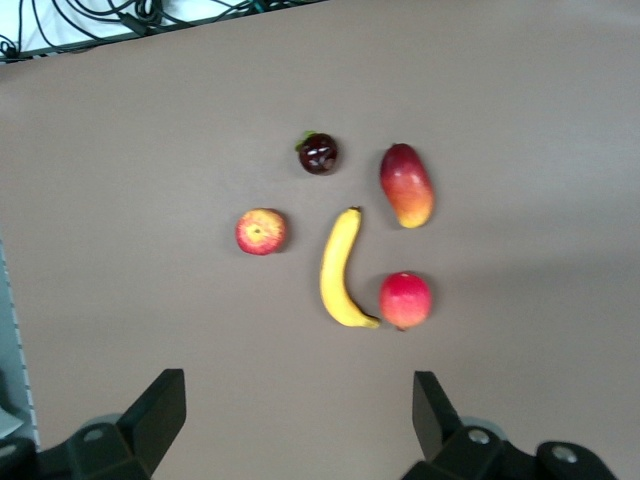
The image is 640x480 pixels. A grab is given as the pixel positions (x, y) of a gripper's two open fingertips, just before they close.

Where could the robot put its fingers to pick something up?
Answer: [[378, 197], [432, 173]]

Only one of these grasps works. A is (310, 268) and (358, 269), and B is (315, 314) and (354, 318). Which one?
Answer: A

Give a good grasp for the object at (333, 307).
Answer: [[316, 276], [351, 270]]

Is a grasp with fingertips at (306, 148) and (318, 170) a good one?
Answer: No

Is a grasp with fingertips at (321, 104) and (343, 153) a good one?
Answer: No

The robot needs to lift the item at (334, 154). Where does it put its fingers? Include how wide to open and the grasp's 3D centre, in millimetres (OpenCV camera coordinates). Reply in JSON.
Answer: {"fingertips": [[302, 175], [338, 134]], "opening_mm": 82, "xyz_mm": [-5, -136, 591]}

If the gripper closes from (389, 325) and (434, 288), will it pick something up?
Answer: Yes

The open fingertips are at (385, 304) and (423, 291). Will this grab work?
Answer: No

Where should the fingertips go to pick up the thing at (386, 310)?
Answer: [[374, 306], [434, 289]]

